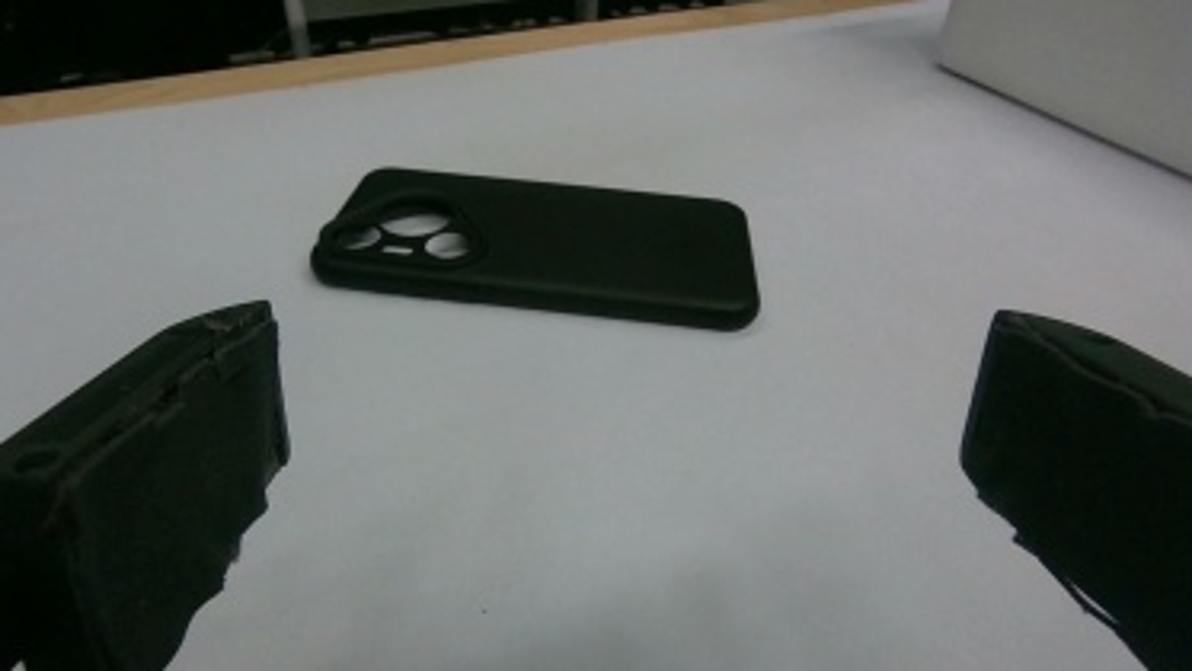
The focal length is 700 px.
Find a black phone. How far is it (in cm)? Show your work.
Pixel: (548, 247)
Edge pixels: (331, 221), (754, 268)
Apparent size = sqrt((754 - 331)**2 + (268 - 221)**2) = 426 px
True size ~ 16.1 cm
Depth = focal length * true size / apparent size = 700 * 16.1 / 426 = 26.5 cm
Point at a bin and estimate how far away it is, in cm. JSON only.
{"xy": [1110, 33], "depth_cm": 36.1}
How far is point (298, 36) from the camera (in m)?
1.574
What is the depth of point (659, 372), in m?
0.228
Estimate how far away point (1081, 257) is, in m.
0.293
